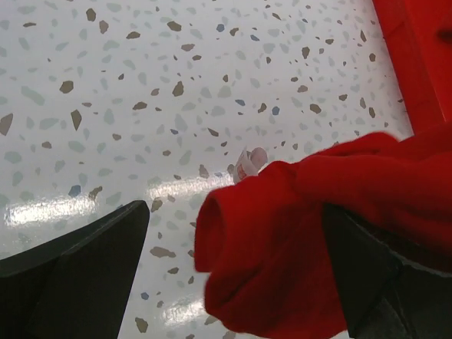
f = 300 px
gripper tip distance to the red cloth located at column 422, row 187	3.3 inches
